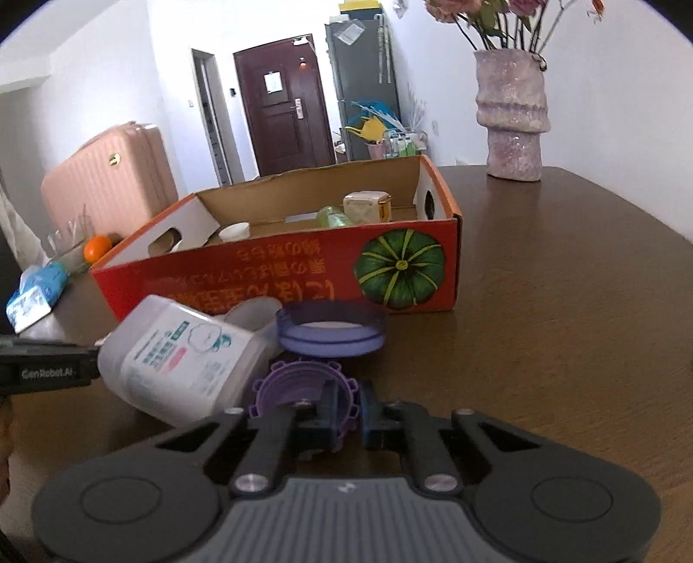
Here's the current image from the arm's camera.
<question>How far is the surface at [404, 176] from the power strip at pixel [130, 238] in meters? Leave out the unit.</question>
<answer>Not found</answer>
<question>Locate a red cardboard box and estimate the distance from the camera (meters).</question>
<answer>[303, 281], 0.218m</answer>
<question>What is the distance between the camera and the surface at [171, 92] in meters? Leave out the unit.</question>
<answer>2.093</answer>
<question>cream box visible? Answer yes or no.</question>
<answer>Yes</answer>
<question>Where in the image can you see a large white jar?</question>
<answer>[182, 355]</answer>
